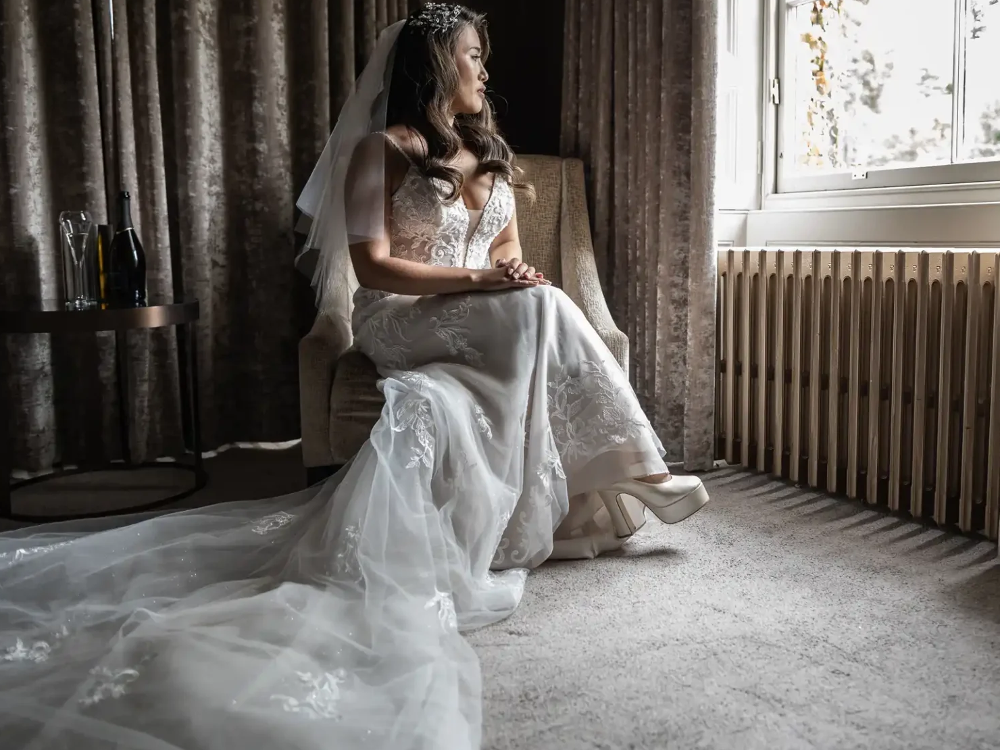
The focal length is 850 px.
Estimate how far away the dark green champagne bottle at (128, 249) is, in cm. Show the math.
Endpoints: (128, 191), (128, 307)
Actual size: about 34.0 cm
Size in pixels = 307 - 191 = 116 px
Distance = focal length * actual size / size in pixels = 850 * 34.0 / 116 = 249.1 cm
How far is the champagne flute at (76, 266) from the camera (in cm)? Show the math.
Endpoints: (77, 211), (86, 309)
Actual size: about 29.2 cm
Size in pixels = sqrt((86 - 77)^2 + (309 - 211)^2) = 98 px
Distance = focal length * actual size / size in pixels = 850 * 29.2 / 98 = 253.3 cm
